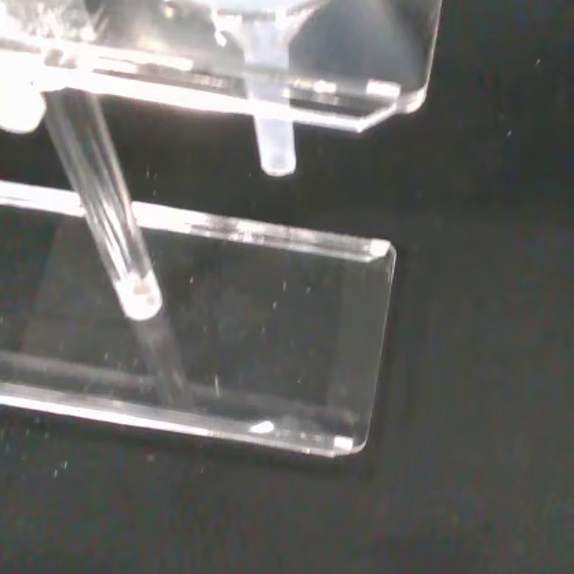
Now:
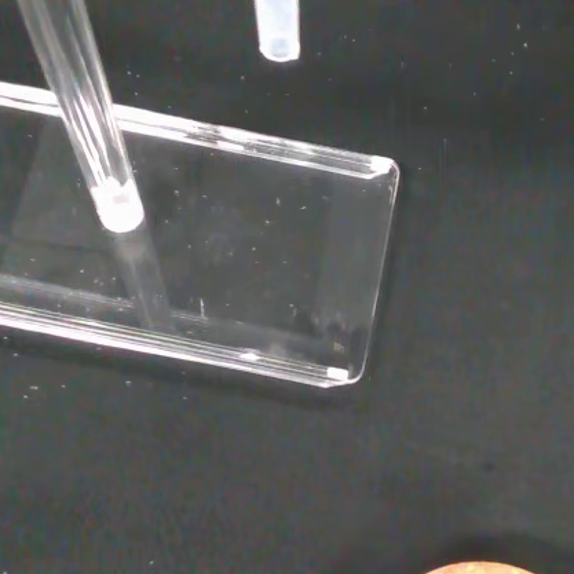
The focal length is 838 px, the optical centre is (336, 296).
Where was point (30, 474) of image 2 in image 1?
[61, 545]
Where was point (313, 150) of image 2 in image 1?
[315, 237]
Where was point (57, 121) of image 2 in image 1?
[79, 221]
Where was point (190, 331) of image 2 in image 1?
[206, 407]
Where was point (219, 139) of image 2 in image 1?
[229, 231]
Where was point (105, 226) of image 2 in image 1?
[127, 314]
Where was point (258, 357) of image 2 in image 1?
[269, 429]
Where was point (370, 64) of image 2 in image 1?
[367, 156]
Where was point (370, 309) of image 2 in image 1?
[372, 380]
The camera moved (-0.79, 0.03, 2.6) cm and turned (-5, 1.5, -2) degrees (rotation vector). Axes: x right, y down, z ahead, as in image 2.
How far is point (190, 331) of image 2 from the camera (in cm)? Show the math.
In image 1: (206, 407)
Lens distortion: small
Corrected for the turn = (206, 407) rotated by (5, -1.5, 2) degrees = (182, 329)
Shift in x = 182 - 190 = -8 px, too small to triangulate
Depth ~ 30.1 cm
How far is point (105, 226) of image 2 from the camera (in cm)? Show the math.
In image 1: (127, 314)
Lens distortion: small
Corrected for the turn = (127, 314) rotated by (5, -1.5, 2) degrees = (104, 233)
Shift in y = 233 - 226 = 7 px, too small to triangulate
Depth ~ 31.4 cm
